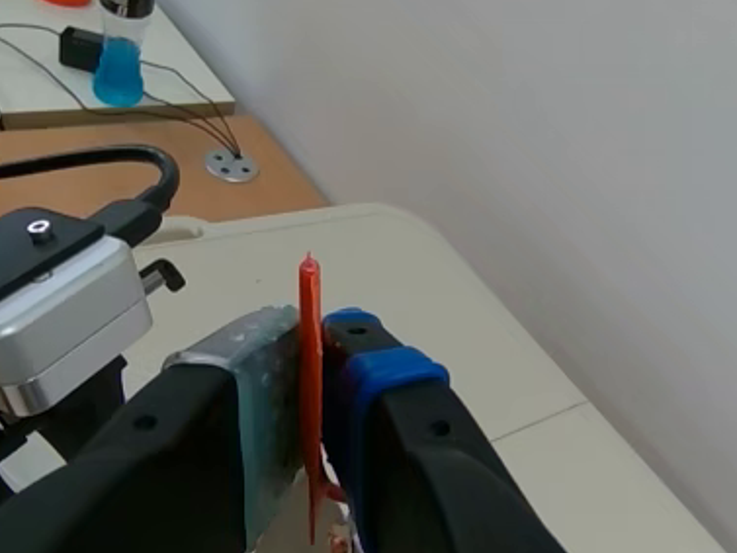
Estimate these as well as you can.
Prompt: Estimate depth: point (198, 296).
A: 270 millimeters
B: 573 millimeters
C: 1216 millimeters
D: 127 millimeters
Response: B: 573 millimeters

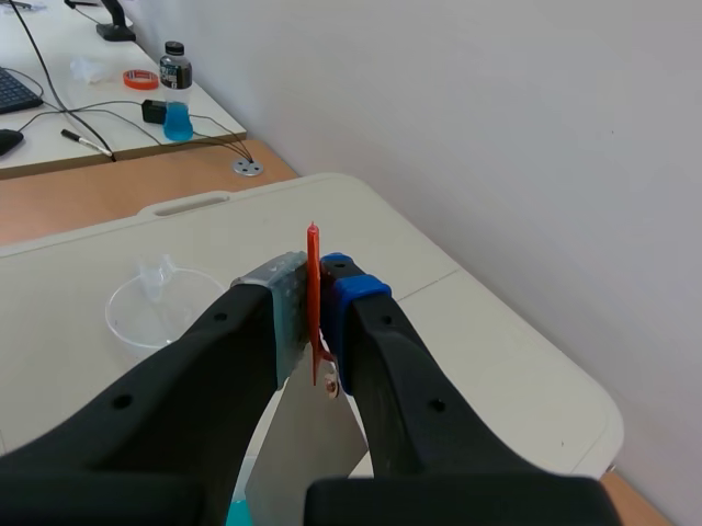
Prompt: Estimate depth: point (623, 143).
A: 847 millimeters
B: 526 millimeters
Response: B: 526 millimeters

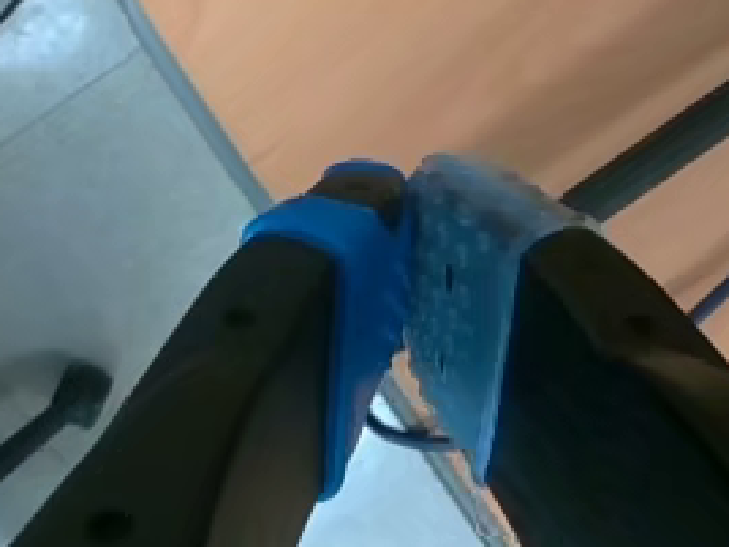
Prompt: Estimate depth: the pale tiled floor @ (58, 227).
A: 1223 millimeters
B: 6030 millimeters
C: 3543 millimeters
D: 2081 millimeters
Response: A: 1223 millimeters

